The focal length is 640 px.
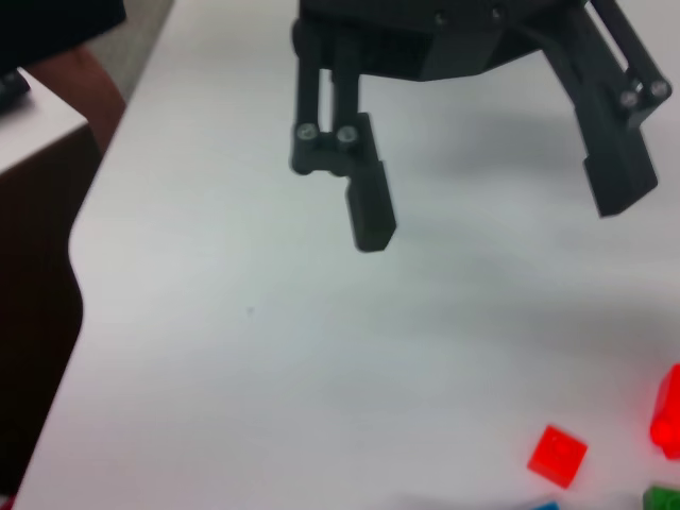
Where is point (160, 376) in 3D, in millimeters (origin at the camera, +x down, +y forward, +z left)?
(48, 265, 76)

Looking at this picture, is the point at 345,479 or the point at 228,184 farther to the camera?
the point at 228,184

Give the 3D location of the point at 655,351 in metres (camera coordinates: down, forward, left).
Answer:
(0.037, 0.263, -0.125)

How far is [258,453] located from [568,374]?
125 mm

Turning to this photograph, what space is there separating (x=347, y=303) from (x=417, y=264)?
38 millimetres

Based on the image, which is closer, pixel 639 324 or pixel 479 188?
pixel 639 324

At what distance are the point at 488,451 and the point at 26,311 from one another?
668 mm

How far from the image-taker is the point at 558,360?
26.2 centimetres

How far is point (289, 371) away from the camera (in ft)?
0.865

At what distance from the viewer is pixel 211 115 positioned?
14.51 inches

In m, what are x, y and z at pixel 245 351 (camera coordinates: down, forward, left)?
(0.039, 0.270, 0.042)

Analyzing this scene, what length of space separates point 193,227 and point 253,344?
2.98 inches

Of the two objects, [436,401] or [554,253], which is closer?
[436,401]

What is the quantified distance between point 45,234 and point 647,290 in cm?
63.0

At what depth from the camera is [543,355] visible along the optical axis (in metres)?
0.264

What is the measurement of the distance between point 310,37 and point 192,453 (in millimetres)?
156

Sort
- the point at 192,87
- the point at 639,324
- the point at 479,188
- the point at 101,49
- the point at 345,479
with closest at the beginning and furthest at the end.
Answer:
the point at 345,479, the point at 639,324, the point at 479,188, the point at 192,87, the point at 101,49

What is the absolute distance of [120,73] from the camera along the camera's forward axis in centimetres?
167.2

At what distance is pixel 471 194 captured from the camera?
1.054 feet

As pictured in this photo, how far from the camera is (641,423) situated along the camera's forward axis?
0.244 meters

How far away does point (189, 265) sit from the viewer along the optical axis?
0.301 meters

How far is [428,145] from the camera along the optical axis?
0.345 m

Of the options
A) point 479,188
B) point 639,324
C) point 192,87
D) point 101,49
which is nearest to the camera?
point 639,324
